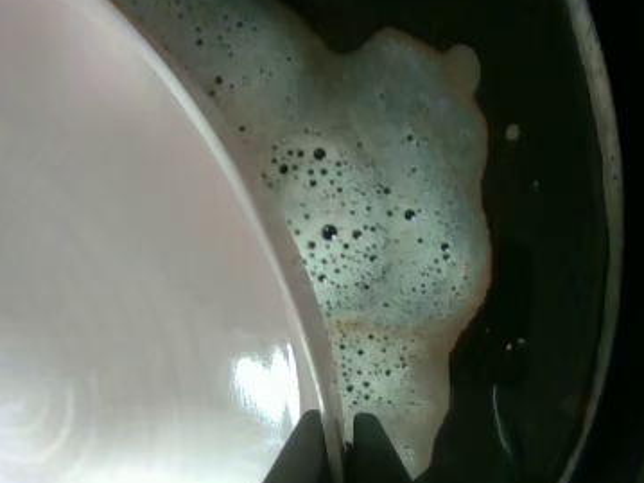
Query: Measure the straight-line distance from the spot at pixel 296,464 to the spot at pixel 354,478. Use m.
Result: 0.008 metres.
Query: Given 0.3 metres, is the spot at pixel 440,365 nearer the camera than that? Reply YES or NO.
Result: YES.
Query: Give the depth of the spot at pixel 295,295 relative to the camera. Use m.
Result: 0.147 metres.
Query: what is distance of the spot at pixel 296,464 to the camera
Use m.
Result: 0.075 metres.
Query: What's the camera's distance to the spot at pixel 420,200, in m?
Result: 0.141 metres.
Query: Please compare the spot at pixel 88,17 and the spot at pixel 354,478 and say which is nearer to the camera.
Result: The spot at pixel 354,478.
